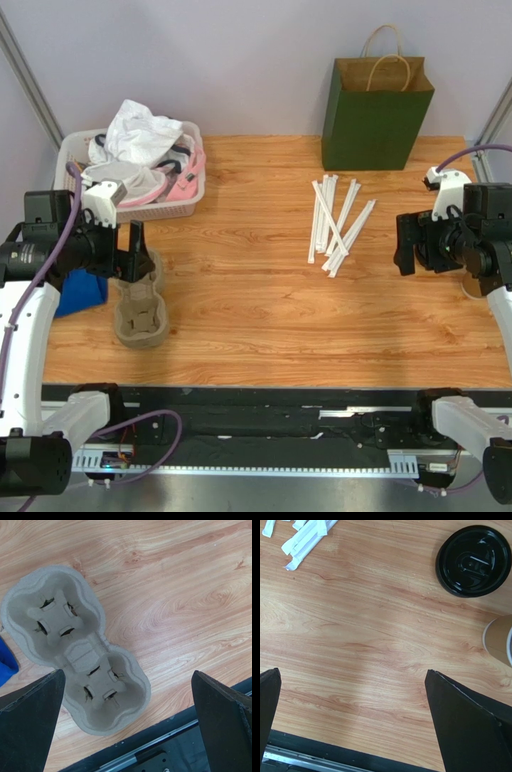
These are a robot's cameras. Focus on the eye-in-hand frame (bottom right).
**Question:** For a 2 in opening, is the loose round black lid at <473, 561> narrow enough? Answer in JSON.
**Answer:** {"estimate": false}

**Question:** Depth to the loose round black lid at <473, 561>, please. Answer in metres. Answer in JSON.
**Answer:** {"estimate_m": 0.335}

